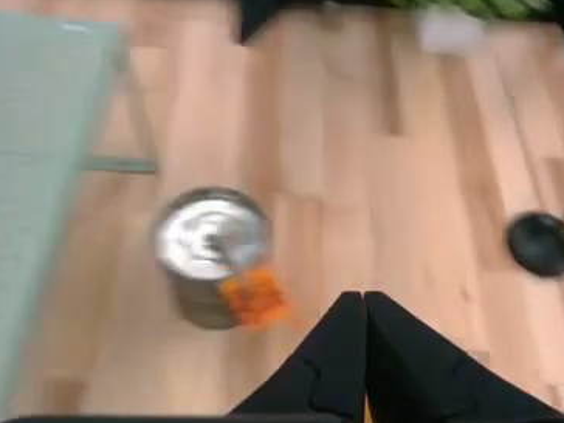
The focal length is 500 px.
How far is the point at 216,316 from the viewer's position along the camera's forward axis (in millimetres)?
378

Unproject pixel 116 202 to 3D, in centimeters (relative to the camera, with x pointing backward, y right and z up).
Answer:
(-46.8, -14.9, 0.8)

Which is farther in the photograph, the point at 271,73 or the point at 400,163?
the point at 271,73

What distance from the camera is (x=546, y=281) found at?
0.44m

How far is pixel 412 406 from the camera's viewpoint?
66 mm

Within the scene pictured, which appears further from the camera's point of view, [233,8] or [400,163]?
[233,8]

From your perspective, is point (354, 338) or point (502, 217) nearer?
point (354, 338)

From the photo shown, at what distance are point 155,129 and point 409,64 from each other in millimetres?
305

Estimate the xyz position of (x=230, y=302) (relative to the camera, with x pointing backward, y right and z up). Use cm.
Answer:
(-34.5, -3.5, -6.3)

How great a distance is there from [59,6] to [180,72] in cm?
18.1

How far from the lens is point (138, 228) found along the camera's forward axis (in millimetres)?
453

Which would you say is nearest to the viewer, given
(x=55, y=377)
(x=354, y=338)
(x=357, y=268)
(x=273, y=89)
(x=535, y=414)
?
(x=535, y=414)

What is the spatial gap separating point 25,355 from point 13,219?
0.07 m

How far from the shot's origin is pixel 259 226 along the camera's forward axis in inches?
13.89

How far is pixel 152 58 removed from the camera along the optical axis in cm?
57.8

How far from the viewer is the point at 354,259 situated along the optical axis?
444mm

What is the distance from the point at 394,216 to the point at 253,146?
6.20 inches

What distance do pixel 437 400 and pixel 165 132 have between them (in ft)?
1.60

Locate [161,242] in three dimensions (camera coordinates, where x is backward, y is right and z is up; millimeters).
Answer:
(-345, -80, -21)

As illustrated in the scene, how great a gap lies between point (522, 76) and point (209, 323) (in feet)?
1.57

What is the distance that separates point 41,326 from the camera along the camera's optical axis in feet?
1.31

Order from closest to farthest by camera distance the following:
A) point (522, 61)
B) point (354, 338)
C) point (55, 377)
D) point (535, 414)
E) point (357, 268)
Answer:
1. point (535, 414)
2. point (354, 338)
3. point (55, 377)
4. point (357, 268)
5. point (522, 61)

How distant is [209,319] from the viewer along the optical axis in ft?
1.25
